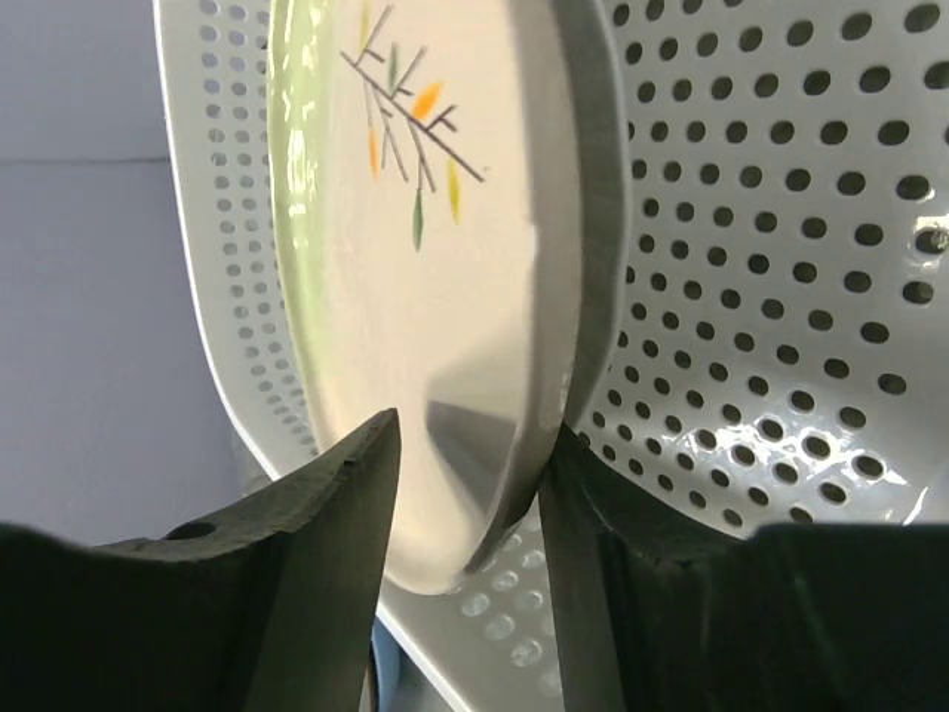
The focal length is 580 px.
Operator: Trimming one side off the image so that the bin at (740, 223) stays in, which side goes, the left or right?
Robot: Left
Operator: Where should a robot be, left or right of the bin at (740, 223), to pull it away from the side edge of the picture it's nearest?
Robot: Left
